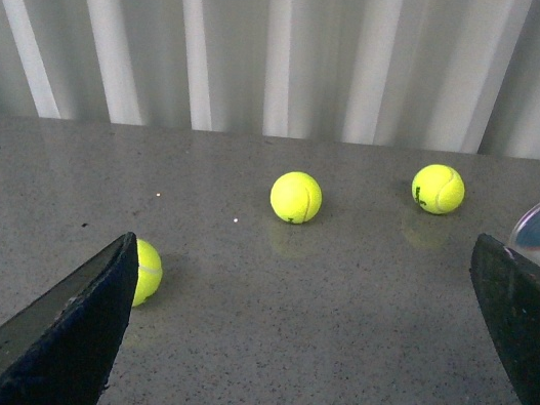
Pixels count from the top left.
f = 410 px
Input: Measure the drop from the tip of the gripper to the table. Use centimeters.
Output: 27.5cm
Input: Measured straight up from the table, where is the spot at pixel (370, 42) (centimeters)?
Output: 18.8cm
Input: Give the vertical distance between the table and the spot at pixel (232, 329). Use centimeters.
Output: 0.0cm
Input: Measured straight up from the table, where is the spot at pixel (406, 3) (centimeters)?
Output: 25.0cm
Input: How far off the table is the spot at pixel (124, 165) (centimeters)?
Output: 0.0cm
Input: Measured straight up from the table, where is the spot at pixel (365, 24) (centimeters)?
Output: 21.4cm
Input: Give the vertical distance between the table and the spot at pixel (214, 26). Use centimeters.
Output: 19.4cm
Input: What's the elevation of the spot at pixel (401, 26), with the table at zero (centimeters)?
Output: 21.6cm
